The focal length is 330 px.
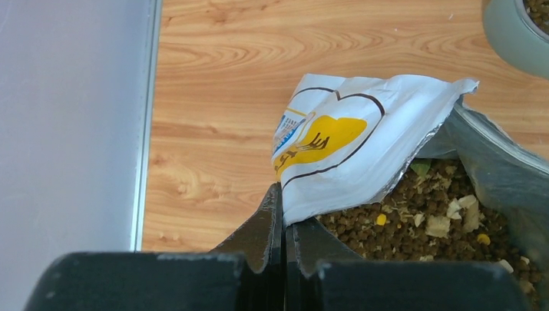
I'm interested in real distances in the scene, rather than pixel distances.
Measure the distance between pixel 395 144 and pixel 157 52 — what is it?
0.51 m

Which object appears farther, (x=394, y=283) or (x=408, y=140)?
(x=408, y=140)

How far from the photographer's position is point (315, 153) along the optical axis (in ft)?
0.40

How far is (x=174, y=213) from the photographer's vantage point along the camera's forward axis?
510 millimetres

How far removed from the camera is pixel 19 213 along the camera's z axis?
0.42m

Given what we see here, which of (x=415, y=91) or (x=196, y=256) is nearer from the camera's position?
(x=196, y=256)

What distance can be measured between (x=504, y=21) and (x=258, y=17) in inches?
12.01

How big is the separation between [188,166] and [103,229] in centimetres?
17.4

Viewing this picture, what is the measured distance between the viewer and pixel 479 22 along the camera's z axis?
1.240ft

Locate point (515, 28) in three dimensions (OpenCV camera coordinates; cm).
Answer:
(24.9, -13.2, 32.9)

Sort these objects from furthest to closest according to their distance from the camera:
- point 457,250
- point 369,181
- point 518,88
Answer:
point 518,88 → point 457,250 → point 369,181

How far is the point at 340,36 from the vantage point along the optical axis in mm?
434

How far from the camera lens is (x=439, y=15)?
39.3 cm

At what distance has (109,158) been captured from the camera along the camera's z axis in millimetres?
529

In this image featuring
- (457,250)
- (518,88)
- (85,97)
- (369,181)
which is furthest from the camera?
(85,97)

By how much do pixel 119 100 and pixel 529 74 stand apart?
0.56 meters

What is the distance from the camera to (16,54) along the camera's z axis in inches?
15.80

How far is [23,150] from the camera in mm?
417

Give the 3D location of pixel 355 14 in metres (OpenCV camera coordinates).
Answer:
(0.106, -0.184, 0.428)

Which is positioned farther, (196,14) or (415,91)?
(196,14)

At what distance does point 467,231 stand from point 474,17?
10.80 inches

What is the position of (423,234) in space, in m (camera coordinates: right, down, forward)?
(0.117, 0.062, 0.255)

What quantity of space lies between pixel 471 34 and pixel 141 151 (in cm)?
49.4
